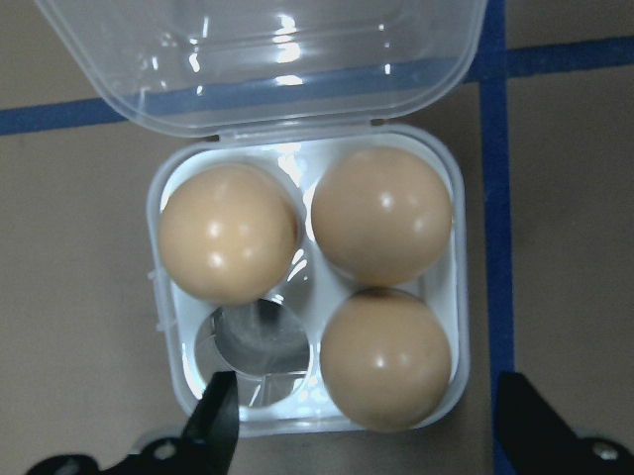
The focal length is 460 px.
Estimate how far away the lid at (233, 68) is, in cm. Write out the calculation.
Physical span ~ 14.7 cm
Edge pixels: (81, 68), (468, 68)
Apparent span = 468 - 81 = 387 px
Distance from the camera = focal length * physical span / apparent span = 460 * 14.7 / 387 = 17.5 cm
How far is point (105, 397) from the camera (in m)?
0.201
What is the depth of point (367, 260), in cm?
12.6
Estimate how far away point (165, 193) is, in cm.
14.6
